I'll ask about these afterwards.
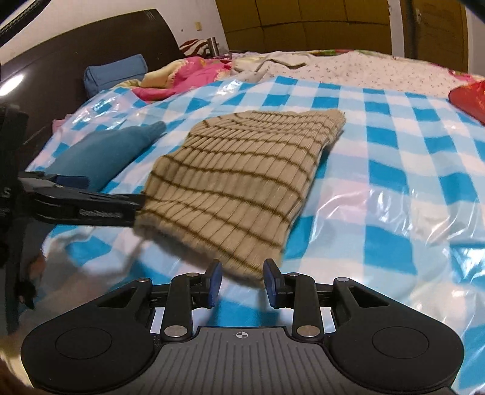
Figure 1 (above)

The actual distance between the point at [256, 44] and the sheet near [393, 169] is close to 2.209 metres.
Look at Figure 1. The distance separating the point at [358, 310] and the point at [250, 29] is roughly 2.410 metres.
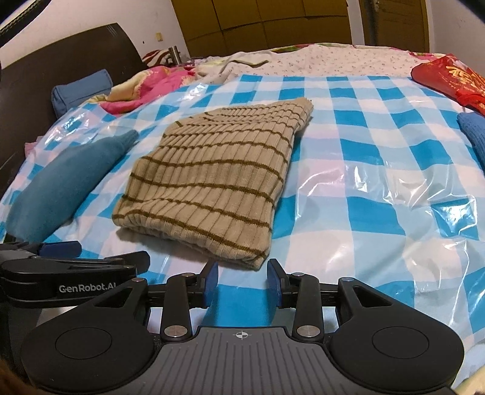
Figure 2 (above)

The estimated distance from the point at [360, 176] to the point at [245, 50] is 2.176 metres.
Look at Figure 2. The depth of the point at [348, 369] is 0.040 metres.
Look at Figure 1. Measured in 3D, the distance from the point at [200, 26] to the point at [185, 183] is 2.037 metres.
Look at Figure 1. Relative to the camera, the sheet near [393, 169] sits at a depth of 0.241 metres.
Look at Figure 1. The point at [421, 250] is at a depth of 0.167 metres.
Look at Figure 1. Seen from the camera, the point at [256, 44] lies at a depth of 1.783 metres.
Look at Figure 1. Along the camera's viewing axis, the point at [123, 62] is 0.823 metres out.
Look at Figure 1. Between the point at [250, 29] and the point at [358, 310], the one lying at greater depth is the point at [250, 29].
